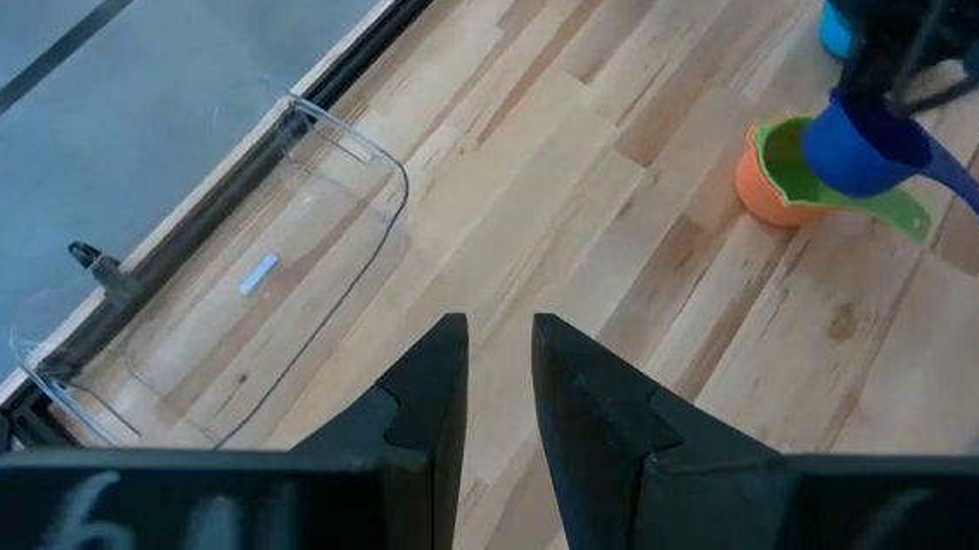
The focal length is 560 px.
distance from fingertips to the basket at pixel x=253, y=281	0.41m
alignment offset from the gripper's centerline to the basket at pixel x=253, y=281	left 0.18m and down 0.14m
